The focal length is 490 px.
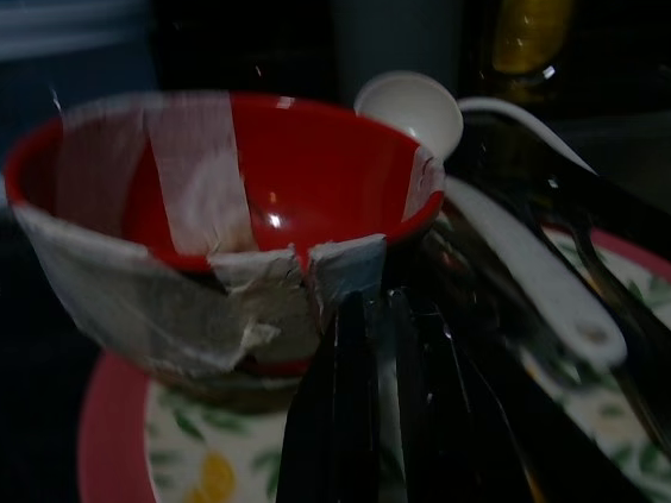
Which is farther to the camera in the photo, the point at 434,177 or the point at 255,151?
the point at 255,151

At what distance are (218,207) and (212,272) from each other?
3.86 inches

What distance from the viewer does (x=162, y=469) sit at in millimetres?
131

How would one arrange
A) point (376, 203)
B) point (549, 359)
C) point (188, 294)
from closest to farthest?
point (188, 294)
point (549, 359)
point (376, 203)

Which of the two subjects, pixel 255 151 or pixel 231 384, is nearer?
pixel 231 384

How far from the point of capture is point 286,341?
0.380 ft

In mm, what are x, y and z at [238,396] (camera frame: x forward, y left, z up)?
(133, 27, -40)

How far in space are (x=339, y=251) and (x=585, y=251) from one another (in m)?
0.141

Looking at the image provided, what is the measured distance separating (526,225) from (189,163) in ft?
0.451

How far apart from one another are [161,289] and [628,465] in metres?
0.118

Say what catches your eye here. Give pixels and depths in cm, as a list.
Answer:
- bowl [229, 183]: 19.5 cm

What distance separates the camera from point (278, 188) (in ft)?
0.663

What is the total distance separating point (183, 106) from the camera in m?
0.180

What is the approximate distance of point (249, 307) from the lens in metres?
0.108

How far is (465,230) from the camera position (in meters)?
0.185

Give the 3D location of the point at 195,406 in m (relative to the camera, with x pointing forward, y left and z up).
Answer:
(0.141, 0.041, -0.045)

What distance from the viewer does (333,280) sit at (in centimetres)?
10.5

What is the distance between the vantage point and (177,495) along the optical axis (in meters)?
0.125
